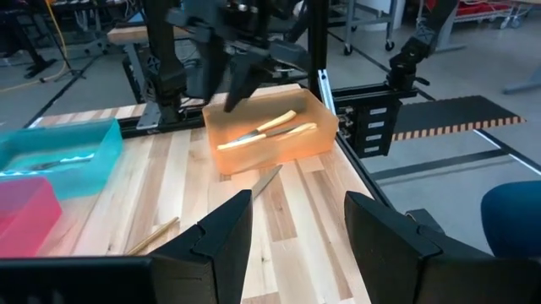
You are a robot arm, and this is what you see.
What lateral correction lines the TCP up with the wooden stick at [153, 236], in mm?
196 mm to the left.
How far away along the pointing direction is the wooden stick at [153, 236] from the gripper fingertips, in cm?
~25.5 cm.
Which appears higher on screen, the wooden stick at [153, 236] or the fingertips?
The fingertips.
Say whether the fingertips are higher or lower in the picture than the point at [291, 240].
Higher.
